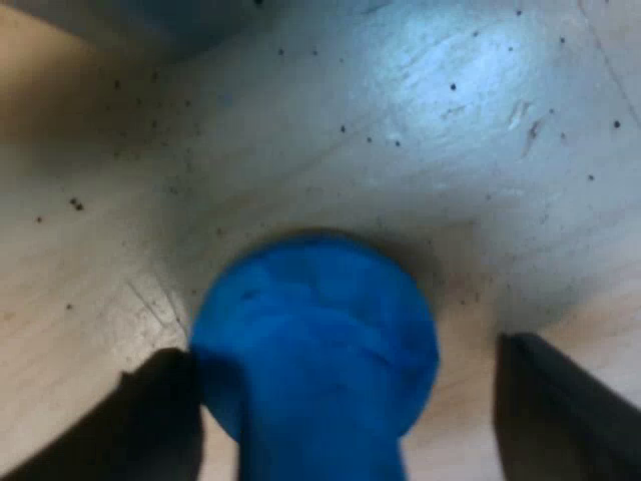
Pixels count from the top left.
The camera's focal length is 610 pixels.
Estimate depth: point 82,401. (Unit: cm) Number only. 14
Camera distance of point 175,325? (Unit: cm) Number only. 13
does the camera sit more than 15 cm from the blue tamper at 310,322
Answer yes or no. No
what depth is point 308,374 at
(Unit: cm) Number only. 10
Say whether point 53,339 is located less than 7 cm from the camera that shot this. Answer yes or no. No
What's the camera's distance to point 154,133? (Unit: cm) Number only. 12
